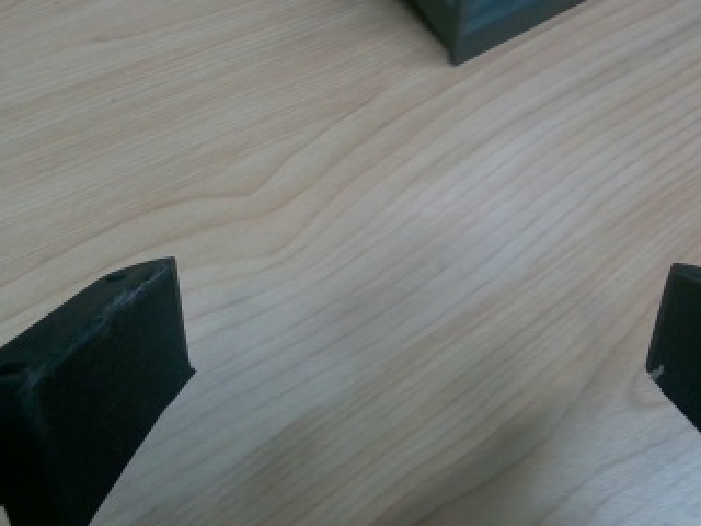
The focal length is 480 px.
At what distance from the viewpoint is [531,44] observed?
7.34 inches

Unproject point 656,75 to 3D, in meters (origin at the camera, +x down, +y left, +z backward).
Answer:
(-0.071, -0.116, -0.174)

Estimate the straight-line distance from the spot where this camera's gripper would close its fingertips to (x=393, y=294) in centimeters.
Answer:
2.6

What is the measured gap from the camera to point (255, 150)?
0.169 m

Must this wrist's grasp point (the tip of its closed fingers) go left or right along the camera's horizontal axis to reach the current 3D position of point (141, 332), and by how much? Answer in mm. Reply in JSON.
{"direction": "left", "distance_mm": 47}

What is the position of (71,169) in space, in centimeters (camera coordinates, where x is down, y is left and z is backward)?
(-3.3, 9.8, -17.0)

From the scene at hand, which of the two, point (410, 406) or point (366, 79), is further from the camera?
point (366, 79)

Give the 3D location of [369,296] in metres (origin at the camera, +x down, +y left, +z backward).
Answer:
(0.010, -0.006, -0.139)

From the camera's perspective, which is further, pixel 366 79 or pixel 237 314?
pixel 366 79

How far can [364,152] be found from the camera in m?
0.165

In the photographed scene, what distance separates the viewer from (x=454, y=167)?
159 millimetres

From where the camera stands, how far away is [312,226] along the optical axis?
0.498 ft

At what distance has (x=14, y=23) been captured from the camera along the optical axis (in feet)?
0.704

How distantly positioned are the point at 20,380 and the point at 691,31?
0.798 ft

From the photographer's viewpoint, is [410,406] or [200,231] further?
[200,231]

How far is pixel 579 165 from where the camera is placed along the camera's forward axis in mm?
157

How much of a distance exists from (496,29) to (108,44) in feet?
0.522

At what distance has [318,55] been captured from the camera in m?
0.191

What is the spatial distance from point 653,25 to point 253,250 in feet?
0.608

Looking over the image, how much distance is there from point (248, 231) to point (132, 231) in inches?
1.49

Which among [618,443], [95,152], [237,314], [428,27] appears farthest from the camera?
[428,27]

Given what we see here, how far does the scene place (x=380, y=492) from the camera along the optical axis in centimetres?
11.4

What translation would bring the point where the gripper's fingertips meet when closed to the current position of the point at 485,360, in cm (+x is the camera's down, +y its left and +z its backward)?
(1.9, -2.2, -1.4)

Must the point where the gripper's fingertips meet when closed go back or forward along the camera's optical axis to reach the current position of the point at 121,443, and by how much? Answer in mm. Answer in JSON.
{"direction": "back", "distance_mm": 42}

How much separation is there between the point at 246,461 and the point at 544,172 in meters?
0.126

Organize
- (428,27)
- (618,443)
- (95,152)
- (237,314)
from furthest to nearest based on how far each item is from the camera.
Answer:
(428,27) → (95,152) → (237,314) → (618,443)

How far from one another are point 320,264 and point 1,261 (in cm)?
10.1
